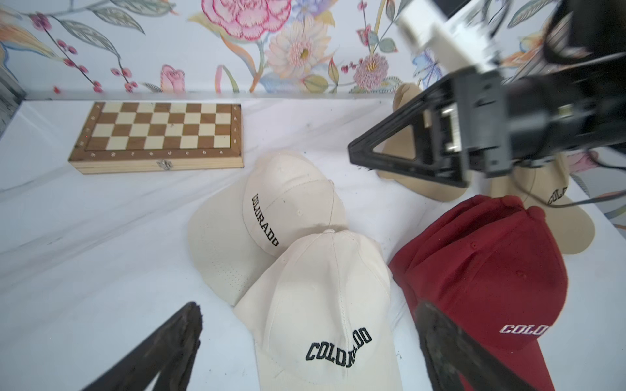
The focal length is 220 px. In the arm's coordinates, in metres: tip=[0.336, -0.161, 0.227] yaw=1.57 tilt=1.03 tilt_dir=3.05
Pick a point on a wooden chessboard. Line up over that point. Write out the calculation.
Wooden chessboard: at (135, 136)
Spot straight below the gripper: (285, 327)
Offset right in the image ≈ -0.248 m
Offset up in the image ≈ 0.243 m
Image right, in the arm's axes = (cos(yaw), sin(yaw)) = (cos(1.57), sin(1.57)) = (0.001, 1.000)
Image up, in the arm's axes = (-sin(yaw), cos(yaw)) = (-1.000, 0.001)
Move = offset right * image right + offset up * image up = -0.248 * (0.001, 1.000) + 0.243 * (-1.000, 0.001) = (-0.243, -0.248) m
Goal = tip + move = (0.336, -0.161) + (-0.243, -0.248) = (0.093, -0.409) m
Length of the move = sqrt((-0.243)^2 + (-0.248)^2) = 0.347 m
Lined up already (within 0.02 m)? 0.347 >= 0.02, so no
